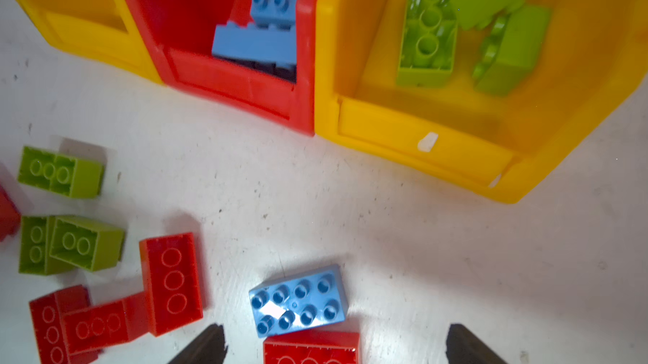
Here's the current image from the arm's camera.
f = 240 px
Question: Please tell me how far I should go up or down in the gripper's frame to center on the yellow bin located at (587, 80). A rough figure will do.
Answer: Up by 0.08 metres

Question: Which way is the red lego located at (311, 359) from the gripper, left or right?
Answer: Left

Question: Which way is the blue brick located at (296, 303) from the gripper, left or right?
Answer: Left

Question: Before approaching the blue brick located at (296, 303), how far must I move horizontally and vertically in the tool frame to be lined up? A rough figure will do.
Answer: Left by 0.02 metres / down by 0.05 metres

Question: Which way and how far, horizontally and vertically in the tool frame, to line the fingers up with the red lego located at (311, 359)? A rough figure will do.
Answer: Left by 0.01 metres / down by 0.07 metres

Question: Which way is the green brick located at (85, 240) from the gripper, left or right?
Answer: Left

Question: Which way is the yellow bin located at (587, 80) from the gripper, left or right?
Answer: Right

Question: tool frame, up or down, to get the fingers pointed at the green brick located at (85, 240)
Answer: Down

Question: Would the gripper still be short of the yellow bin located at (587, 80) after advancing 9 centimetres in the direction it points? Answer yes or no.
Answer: No

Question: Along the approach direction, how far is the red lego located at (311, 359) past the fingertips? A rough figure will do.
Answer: 0.04 metres

